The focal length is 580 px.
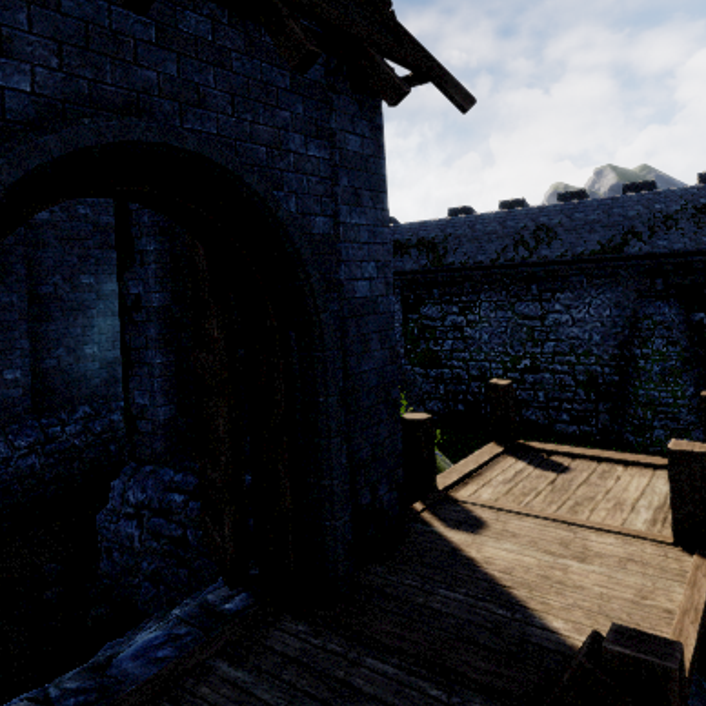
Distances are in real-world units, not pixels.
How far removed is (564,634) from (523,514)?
2.31 meters

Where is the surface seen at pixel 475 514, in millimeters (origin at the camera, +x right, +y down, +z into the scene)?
(1383, 1823, 7316)

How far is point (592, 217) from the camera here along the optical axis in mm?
25840

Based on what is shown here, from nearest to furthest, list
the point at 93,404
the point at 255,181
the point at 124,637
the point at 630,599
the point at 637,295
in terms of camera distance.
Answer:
the point at 255,181, the point at 630,599, the point at 124,637, the point at 93,404, the point at 637,295

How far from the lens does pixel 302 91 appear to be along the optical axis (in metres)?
5.13

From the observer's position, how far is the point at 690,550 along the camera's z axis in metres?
6.34

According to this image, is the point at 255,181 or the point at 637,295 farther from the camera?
the point at 637,295

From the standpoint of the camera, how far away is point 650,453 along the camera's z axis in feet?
79.1

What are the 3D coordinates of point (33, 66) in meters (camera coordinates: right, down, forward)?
(-1.89, -1.69, 3.08)

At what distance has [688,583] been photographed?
5.65 metres

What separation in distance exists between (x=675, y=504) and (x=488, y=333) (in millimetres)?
23750

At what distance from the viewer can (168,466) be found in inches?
302

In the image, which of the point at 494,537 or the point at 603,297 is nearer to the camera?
the point at 494,537

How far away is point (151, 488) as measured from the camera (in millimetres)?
7376

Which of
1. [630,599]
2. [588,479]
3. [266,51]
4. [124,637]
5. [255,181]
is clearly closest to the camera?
[255,181]

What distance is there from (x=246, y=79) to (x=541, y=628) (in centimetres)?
497

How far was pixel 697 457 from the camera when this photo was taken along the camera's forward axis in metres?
6.17

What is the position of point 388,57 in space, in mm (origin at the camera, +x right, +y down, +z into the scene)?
(305, -2628, 4922)

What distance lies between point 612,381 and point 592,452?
735 inches

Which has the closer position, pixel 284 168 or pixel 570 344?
pixel 284 168

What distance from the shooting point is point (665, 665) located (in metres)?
3.69

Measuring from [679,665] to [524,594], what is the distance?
187 cm

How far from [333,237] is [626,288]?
2362cm
